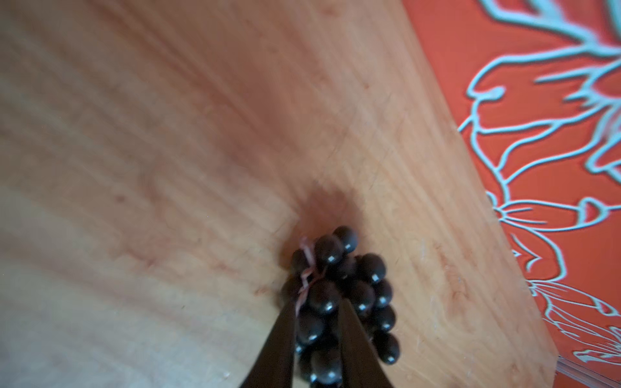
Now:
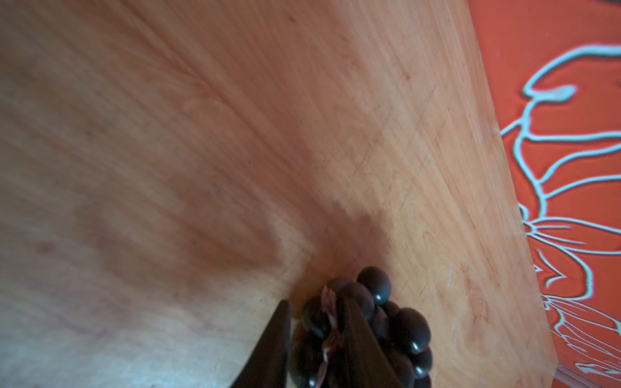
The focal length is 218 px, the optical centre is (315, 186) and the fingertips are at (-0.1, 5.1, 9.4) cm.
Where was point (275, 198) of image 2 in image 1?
[267, 175]
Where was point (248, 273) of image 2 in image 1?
[249, 229]
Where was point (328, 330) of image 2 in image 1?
[307, 265]
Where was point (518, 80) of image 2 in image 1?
[462, 85]
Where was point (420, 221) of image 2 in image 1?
[389, 200]
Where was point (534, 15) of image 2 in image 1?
[461, 36]
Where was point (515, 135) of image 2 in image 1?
[470, 130]
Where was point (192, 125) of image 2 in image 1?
[209, 122]
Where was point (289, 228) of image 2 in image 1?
[279, 198]
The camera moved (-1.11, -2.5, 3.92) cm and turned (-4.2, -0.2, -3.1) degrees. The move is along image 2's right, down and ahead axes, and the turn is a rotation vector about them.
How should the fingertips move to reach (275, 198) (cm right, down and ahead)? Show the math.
In image 1: (267, 175)
Lens distortion: small
Without the rotation = (267, 175) rotated by (4.2, 0.2, 3.1) degrees = (269, 156)
Shift in y = 156 − 198 = -42 px
Pixels from centre = 156 − 186 = -30 px
Depth = (focal length × move down − pixels from centre × move ahead) / shift = (218 × (-2.5) − (-30) × 3.92) / (-42) = (-545 − (-117.6)) / (-42) = -427.4 / (-42) = 10.2 cm
Right of the camera = (x − centre x) × depth / focal length = (275 − 315) × 10.2 / 218 = -1.9 cm
Down from the camera = (y − centre y) × depth / focal length = (198 − 186) × 10.2 / 218 = 0.6 cm
Offset = (right, down, depth) − fingertips = (-1.9, 0.6, 10.2) − (-0.1, 5.1, 9.4) = (-1.8, -4.5, 0.8) cm
Between the fingers? no
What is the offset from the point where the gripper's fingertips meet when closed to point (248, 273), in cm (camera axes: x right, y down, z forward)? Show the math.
In image 1: (249, 229)
Lens distortion: small
Without the rotation = (249, 229) rotated by (4.2, 0.2, 3.1) degrees = (249, 209)
Shift in y = 209 − 273 = -64 px
Pixels from centre = 209 − 186 = 23 px
Depth = (focal length × move down − pixels from centre × move ahead) / shift = (218 × (-2.5) − 23 × 3.92) / (-64) = (-545 − 90.16) / (-64) = -635.16 / (-64) = 9.9 cm
Right of the camera ≈ -3.1 cm
Down from the camera ≈ 3.7 cm
Offset = (right, down, depth) − fingertips = (-3.1, 3.7, 9.9) − (-0.1, 5.1, 9.4) = (-3.0, -1.4, 0.5) cm
Between the fingers? maybe
